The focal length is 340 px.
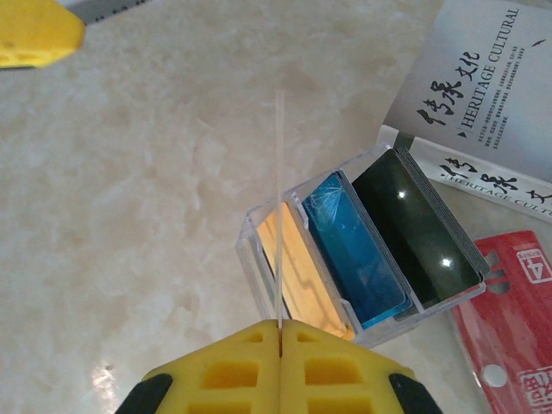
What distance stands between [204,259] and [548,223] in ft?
0.84

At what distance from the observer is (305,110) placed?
313mm

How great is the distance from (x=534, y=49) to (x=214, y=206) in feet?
0.93

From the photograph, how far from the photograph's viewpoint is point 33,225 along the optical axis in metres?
0.29

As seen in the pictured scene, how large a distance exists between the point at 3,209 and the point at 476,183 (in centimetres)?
39.5

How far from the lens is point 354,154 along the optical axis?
0.29 meters

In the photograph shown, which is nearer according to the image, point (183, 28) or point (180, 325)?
point (180, 325)

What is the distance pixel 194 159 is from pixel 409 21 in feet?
0.87

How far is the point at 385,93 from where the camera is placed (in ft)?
1.03

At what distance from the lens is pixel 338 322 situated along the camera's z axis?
0.19m

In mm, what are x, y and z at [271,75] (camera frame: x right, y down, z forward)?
(-5, -135, 337)

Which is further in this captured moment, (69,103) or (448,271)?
(69,103)

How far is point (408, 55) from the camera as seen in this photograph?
0.33 metres

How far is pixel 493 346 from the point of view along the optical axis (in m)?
0.21

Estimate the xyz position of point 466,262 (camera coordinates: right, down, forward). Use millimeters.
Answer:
(96, 26, 170)

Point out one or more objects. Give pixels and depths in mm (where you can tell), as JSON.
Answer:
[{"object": "tan card", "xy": [278, 216]}, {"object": "black card", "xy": [414, 234], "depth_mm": 190}, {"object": "blue card", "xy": [358, 250], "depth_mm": 198}, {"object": "clear stand", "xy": [251, 250]}, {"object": "booklet", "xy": [483, 70], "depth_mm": 261}]

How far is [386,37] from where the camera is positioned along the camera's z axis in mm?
344

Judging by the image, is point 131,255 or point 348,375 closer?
point 348,375
